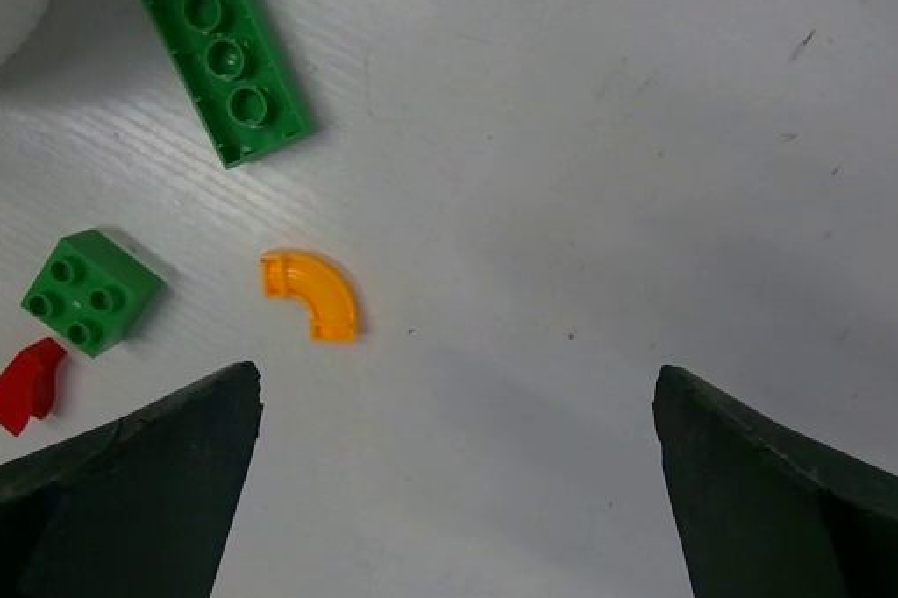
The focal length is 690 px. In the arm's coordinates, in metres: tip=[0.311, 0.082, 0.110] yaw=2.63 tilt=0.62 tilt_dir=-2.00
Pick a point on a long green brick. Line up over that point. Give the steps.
Long green brick: pixel (225, 53)
Where the gripper would land: (484, 273)
Offset right in the image ~ -0.085 m
Offset up in the image ~ 0.075 m
Image right, in the arm's axes = (cos(yaw), sin(yaw)) = (cos(2.63), sin(2.63)) = (-0.872, 0.490)
Image up, in the arm's axes = (-sin(yaw), cos(yaw)) = (-0.490, -0.872)
Move = offset right * image right + offset up * image up = -0.085 * (-0.872, 0.490) + 0.075 * (-0.490, -0.872) = (0.037, -0.107) m
Target = tip + move = (0.311, 0.082) + (0.037, -0.107) = (0.348, -0.025) m
Length of the move = sqrt(0.037**2 + (-0.107)**2) = 0.113 m
Lined up before moving (within 0.02 m)? 0.113 >= 0.02, so no
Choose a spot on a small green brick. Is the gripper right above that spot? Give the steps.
Small green brick: pixel (92, 293)
Where the gripper would land: (484, 273)
Offset right in the image ~ -0.135 m
Offset up in the image ~ -0.003 m
Image right, in the arm's axes = (cos(yaw), sin(yaw)) = (cos(2.63), sin(2.63)) = (-0.872, 0.490)
Image up, in the arm's axes = (-sin(yaw), cos(yaw)) = (-0.490, -0.872)
Move = offset right * image right + offset up * image up = -0.135 * (-0.872, 0.490) + (-0.003) * (-0.490, -0.872) = (0.119, -0.064) m
Target = tip + move = (0.311, 0.082) + (0.119, -0.064) = (0.430, 0.018) m
Length of the move = sqrt(0.119**2 + (-0.064)**2) = 0.135 m
Lined up (within 0.02 m)? 0.135 >= 0.02, so no
